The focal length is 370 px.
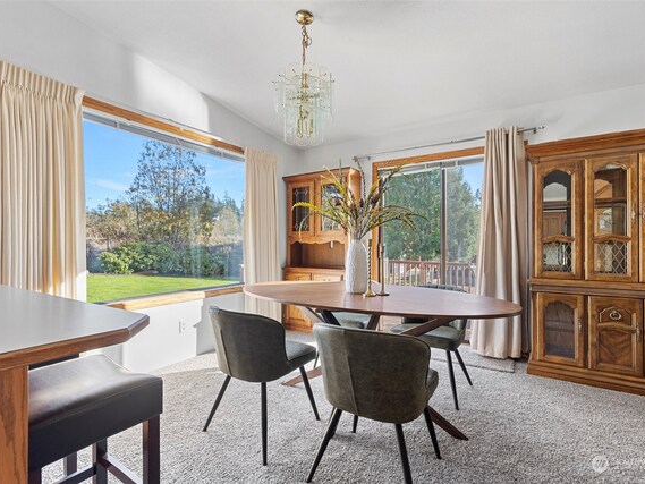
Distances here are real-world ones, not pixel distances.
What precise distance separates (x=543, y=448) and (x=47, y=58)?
13.3ft

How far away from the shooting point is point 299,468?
6.03ft

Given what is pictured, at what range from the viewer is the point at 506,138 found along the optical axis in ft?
11.7

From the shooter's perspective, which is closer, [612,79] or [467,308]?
[467,308]

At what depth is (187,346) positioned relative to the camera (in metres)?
3.60

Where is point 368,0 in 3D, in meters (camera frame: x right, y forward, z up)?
(0.29, 2.34, 1.53)

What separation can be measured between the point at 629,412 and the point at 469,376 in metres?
1.02

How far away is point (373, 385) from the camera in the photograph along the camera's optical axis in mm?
1548

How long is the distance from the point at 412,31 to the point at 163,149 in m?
2.45

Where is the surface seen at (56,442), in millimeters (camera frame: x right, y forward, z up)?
(-670, 908, -505)

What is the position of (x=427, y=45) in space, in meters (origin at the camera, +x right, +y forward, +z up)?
(0.78, 2.74, 1.45)

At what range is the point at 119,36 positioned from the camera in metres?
2.93

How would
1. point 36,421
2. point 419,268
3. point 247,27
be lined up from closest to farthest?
point 36,421
point 247,27
point 419,268

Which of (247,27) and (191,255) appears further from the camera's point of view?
(191,255)

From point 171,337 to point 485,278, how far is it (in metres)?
3.06

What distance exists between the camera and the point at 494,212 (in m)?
3.56

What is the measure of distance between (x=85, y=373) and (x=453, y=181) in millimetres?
3795

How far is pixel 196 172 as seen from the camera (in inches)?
153

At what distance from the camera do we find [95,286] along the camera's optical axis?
3.02 m

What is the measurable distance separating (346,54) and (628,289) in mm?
2800

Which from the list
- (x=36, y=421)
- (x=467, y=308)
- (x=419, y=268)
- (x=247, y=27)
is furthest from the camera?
(x=419, y=268)

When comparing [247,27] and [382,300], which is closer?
[382,300]

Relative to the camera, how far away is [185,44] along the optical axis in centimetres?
296
